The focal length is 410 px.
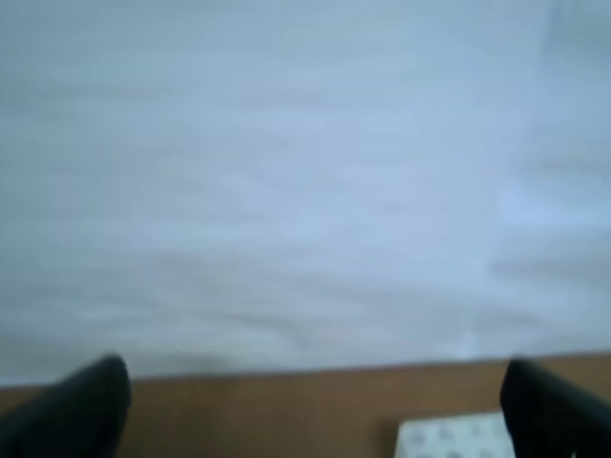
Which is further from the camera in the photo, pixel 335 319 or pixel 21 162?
pixel 335 319

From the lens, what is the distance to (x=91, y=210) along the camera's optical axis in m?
0.437

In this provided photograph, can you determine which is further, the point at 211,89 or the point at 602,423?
the point at 211,89

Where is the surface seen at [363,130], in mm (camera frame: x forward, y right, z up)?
(401, 57, 96)

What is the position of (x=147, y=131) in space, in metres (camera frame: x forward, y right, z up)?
(0.394, -0.151, 0.093)

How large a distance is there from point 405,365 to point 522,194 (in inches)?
11.35

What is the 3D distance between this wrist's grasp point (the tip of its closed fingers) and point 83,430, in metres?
0.048

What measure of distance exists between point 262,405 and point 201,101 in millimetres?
386

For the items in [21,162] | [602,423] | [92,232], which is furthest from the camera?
[92,232]

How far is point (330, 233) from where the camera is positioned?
462 millimetres

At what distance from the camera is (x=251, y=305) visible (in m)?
0.516

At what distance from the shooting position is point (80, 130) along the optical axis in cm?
39.2

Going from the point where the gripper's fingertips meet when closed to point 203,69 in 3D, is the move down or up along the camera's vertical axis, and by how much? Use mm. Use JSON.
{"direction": "up", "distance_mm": 178}

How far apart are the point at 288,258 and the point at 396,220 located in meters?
0.130

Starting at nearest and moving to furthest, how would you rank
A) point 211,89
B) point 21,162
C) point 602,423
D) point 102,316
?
point 602,423 → point 211,89 → point 21,162 → point 102,316

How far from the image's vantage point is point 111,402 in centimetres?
9.2

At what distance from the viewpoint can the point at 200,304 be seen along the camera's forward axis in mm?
511

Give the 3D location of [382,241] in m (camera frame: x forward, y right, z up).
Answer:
(0.472, 0.089, -0.014)

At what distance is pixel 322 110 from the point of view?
389 millimetres

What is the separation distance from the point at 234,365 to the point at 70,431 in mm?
524

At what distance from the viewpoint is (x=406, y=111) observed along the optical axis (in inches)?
15.45

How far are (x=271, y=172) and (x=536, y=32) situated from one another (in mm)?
272

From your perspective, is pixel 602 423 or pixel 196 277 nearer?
pixel 602 423

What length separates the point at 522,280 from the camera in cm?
51.4

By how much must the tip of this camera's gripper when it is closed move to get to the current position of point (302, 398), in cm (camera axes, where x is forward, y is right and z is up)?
(44.9, -0.6, -19.0)

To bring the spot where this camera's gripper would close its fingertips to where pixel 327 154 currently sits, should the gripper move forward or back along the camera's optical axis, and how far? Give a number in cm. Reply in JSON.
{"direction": "forward", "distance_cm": 31.6}

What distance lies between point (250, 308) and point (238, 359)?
0.099 m
